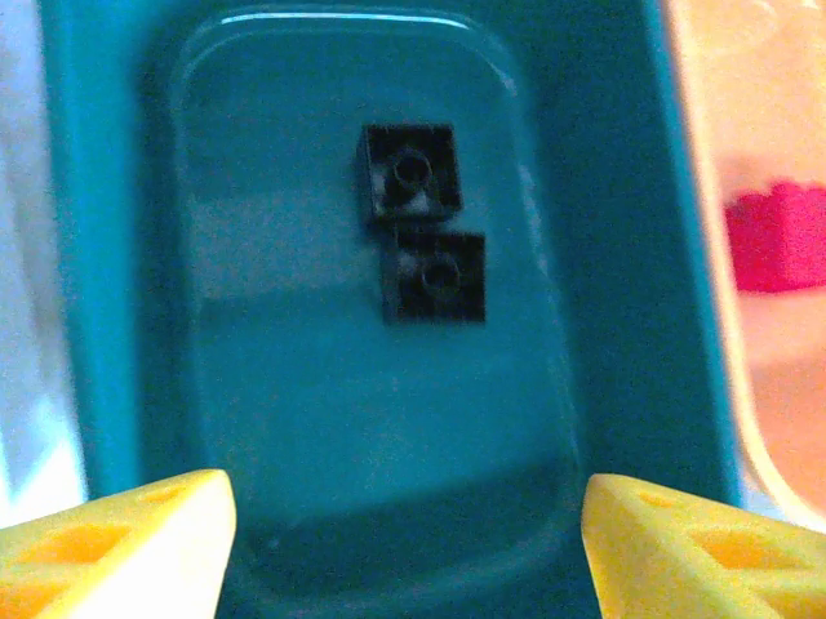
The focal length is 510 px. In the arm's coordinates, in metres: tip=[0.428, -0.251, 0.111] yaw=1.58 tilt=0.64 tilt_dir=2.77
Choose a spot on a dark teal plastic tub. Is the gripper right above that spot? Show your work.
Dark teal plastic tub: pixel (408, 463)
Spot straight below the gripper: (338, 441)
Error right in the picture ~ 0.026 m
Error up in the picture ~ -0.008 m
Picture right, in the arm's axes = (cos(yaw), sin(yaw)) = (cos(1.58), sin(1.58)) = (-0.009, 1.000)
Picture up, in the arm's axes = (-sin(yaw), cos(yaw)) = (-1.000, -0.009)
Move = error right * picture right + error up * picture up = 0.026 * (-0.009, 1.000) + (-0.008) * (-1.000, -0.009) = (0.008, 0.026) m
Goal = tip + move = (0.428, -0.251) + (0.008, 0.026) = (0.436, -0.225) m
Distance to move = sqrt(0.008**2 + 0.026**2) = 0.027 m
Lined up (within 0.02 m)? 0.027 >= 0.02, so no
